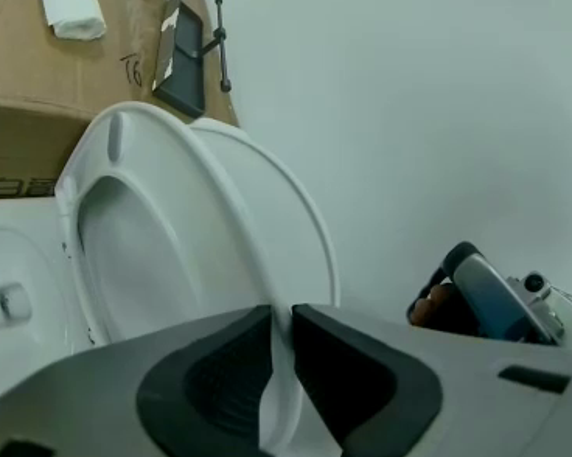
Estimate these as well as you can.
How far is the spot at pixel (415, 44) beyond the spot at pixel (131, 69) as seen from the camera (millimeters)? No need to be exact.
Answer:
About 75 millimeters
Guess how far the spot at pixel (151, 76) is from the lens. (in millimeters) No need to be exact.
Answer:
About 274 millimeters
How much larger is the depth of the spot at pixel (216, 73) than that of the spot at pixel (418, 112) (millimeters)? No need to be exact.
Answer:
About 82 millimeters
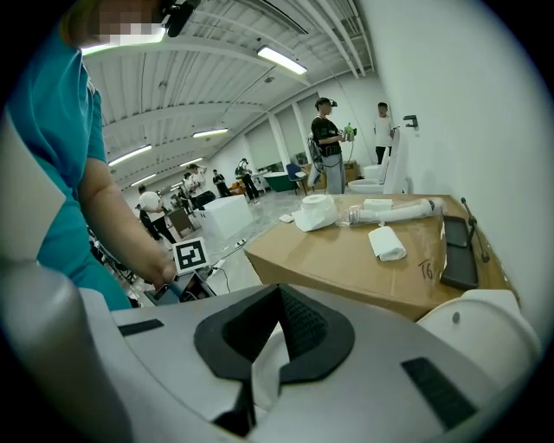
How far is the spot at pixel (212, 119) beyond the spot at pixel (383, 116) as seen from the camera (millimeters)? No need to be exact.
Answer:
About 1191 millimeters
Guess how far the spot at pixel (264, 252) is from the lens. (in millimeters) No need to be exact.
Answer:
About 450 millimeters
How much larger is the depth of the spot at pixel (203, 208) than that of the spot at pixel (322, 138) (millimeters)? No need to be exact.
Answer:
About 1077 millimeters
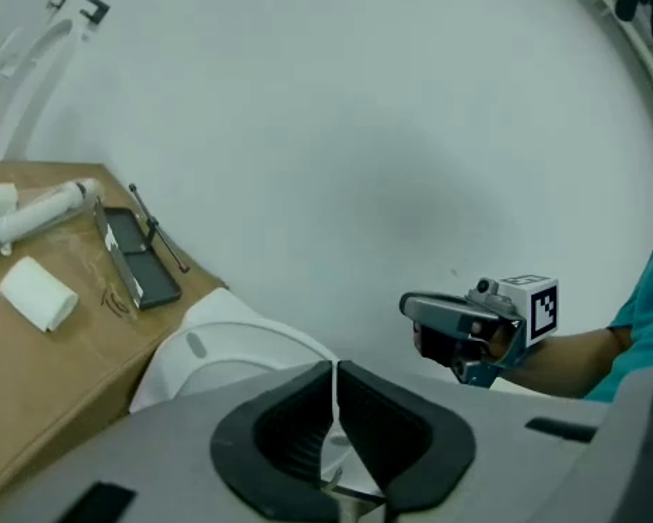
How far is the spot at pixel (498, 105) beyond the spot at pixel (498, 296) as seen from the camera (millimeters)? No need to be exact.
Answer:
About 150 millimeters
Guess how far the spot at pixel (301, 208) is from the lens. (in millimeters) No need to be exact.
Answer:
About 450 millimeters
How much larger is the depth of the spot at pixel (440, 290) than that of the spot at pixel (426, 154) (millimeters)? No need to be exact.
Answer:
About 61 millimeters
